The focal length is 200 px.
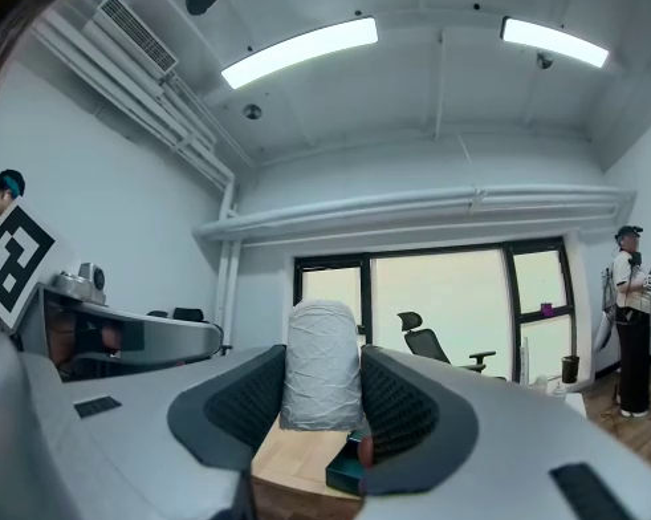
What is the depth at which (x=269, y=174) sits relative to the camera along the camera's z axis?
2.493 meters

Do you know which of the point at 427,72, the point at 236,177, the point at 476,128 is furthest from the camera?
the point at 236,177

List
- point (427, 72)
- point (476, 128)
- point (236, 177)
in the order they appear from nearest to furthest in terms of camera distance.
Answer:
point (427, 72) < point (476, 128) < point (236, 177)

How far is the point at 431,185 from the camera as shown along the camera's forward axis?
1.868m

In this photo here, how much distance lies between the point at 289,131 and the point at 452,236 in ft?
7.508

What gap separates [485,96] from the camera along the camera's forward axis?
1.446m

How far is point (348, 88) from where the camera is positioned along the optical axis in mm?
1637

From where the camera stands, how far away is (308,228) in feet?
6.788

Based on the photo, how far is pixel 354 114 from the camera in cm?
195.6

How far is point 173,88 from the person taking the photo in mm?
1236

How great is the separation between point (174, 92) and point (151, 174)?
850 mm

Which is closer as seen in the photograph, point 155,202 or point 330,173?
point 155,202

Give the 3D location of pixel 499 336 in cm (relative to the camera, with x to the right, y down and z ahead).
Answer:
(191.6, 88.7, 173.6)

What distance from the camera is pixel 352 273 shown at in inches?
92.08

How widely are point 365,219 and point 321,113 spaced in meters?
1.368

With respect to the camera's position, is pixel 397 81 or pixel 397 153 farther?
pixel 397 153

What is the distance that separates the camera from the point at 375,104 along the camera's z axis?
5.917 ft

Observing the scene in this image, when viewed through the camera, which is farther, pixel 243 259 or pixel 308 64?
pixel 243 259

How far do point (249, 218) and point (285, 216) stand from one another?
39.8 cm

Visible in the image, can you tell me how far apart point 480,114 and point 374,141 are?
1425mm

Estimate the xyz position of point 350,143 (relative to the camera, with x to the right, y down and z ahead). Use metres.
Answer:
(0.315, -1.445, 2.228)

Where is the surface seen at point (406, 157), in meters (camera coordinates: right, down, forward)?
(0.934, -1.171, 2.011)

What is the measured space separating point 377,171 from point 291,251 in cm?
135.5
